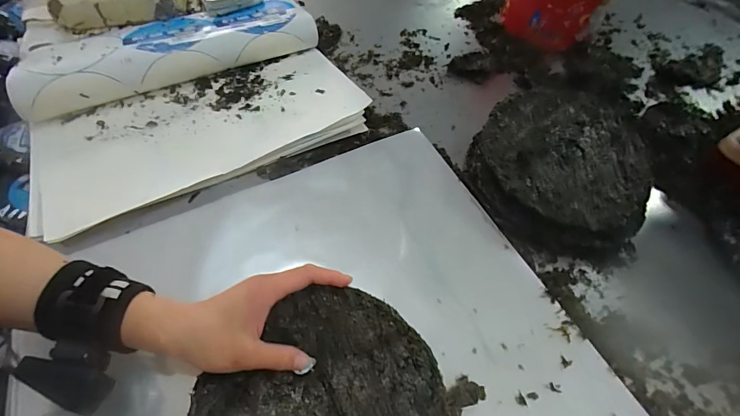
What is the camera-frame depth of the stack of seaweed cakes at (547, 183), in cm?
48.1
